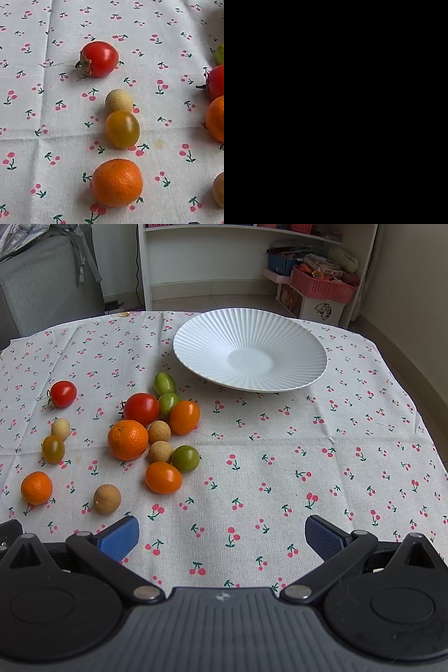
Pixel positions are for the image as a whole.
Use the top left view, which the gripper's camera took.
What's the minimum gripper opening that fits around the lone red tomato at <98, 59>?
Approximately 3.8 cm
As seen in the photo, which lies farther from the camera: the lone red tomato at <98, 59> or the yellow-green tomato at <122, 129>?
The lone red tomato
